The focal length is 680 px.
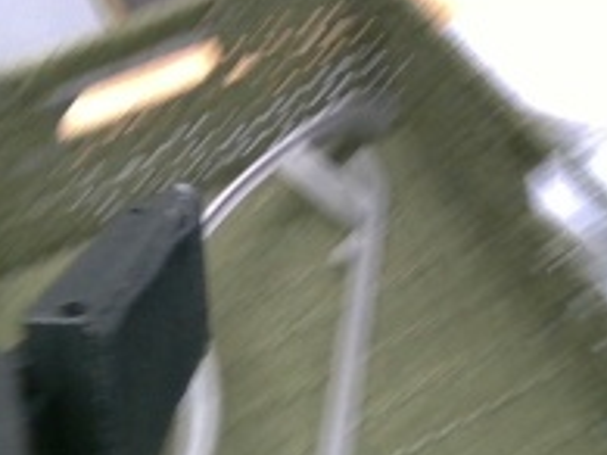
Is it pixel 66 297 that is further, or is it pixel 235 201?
pixel 235 201

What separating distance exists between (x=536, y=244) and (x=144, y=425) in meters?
0.217

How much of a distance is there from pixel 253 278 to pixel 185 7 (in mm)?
132

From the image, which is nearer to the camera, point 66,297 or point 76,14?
point 66,297

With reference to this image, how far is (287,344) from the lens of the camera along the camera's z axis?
314 mm

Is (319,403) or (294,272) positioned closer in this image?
(319,403)

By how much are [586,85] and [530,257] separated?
16.9cm

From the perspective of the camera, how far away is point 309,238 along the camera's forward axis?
34.7cm

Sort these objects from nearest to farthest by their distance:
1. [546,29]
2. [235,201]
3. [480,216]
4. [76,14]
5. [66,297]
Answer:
[66,297], [480,216], [235,201], [546,29], [76,14]

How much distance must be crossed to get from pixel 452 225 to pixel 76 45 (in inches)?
7.70

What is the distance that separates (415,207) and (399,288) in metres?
0.048

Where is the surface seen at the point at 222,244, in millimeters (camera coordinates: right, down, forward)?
(-41, 8, 355)

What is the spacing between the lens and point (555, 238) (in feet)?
0.810

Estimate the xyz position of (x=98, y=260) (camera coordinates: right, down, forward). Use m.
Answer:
(-0.024, 0.004, 0.082)

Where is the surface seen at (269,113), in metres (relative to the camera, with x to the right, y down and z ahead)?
(-0.018, -0.061, 0.363)

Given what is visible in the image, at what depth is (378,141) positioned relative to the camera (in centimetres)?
37.1

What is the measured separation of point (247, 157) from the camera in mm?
374

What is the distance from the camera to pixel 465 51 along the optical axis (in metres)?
0.252

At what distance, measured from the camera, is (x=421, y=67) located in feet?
0.980

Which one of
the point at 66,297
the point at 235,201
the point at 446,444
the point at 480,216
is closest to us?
the point at 66,297

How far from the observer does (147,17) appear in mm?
307

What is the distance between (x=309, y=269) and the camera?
13.20 inches

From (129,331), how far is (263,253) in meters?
0.272
